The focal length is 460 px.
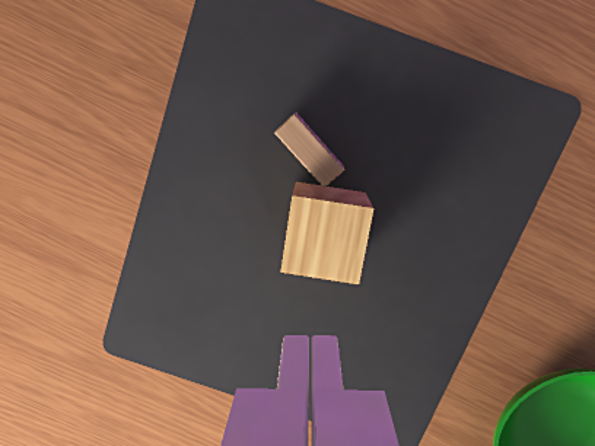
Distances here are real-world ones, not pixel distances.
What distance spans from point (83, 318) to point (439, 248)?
10.94 inches

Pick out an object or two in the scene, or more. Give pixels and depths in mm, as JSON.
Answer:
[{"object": "block", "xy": [327, 233], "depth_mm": 283}, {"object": "bowl", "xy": [582, 433], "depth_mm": 365}]

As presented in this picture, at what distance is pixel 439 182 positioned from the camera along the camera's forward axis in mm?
322

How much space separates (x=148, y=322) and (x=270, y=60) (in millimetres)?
218

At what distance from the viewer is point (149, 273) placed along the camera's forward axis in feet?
1.144

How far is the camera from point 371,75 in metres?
0.305

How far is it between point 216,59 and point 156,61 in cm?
4.1

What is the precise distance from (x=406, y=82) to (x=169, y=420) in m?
0.322

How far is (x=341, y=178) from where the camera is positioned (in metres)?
0.324

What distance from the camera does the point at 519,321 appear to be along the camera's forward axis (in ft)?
1.139

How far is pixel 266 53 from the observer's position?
30.4cm

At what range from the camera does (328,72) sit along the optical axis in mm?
306

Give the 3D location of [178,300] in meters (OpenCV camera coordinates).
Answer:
(-0.091, 0.060, 0.354)

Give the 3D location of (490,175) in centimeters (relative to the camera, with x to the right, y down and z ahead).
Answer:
(13.5, -3.3, 31.9)

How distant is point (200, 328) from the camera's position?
14.13 inches
